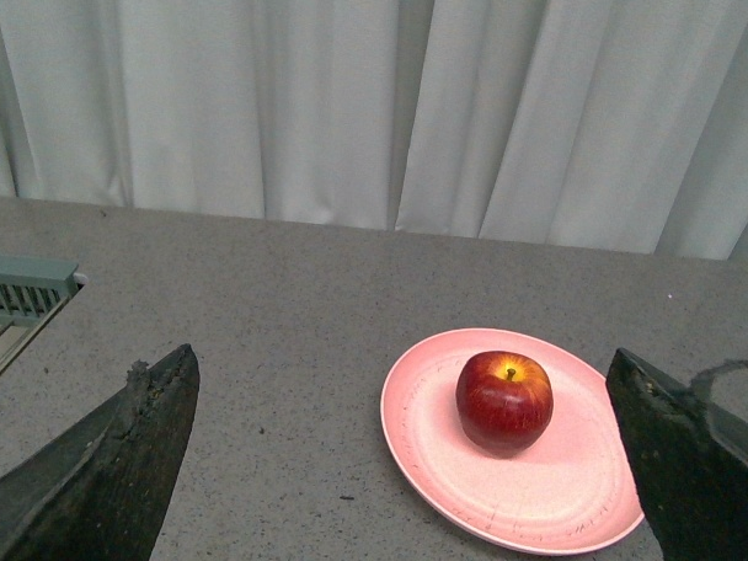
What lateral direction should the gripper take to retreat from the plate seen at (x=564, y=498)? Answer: left
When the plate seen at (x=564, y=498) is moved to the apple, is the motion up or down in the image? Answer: up
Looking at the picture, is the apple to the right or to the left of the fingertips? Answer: right
